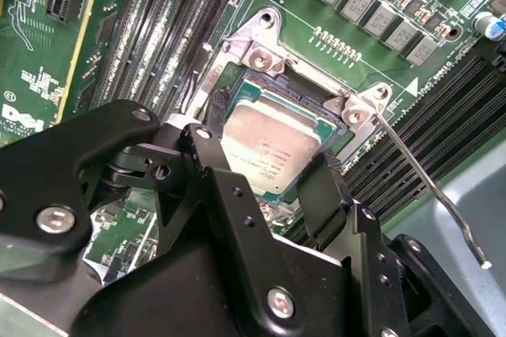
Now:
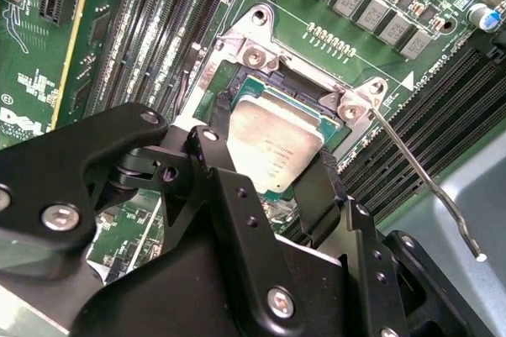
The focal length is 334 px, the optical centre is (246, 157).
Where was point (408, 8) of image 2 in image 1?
[414, 15]
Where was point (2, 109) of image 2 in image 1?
[5, 106]
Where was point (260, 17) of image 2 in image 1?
[268, 20]
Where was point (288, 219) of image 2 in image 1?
[289, 222]
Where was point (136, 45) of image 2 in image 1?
[142, 45]
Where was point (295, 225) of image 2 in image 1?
[296, 228]
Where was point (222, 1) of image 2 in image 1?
[229, 3]
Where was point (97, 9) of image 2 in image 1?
[105, 8]
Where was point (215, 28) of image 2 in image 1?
[222, 30]
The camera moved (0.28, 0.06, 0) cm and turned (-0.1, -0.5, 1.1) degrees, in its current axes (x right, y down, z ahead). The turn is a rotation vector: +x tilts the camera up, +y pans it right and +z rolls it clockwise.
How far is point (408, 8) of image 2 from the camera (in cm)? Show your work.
In image 1: (414, 15)
Lens distortion: small
With the camera's turn undone = (414, 15) rotated by (0.1, 0.5, -1.1) degrees = (415, 10)
Disparity in x = 415 − 408 = 7 px, too small to triangulate
Estimated depth ≈ 11.9 cm
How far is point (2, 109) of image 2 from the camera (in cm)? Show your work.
In image 1: (5, 106)
Lens distortion: small
With the camera's turn undone = (5, 106) rotated by (0.1, 0.5, -1.1) degrees = (8, 110)
Disparity in x = 8 − 2 = 6 px, too small to triangulate
Estimated depth ≈ 15.3 cm
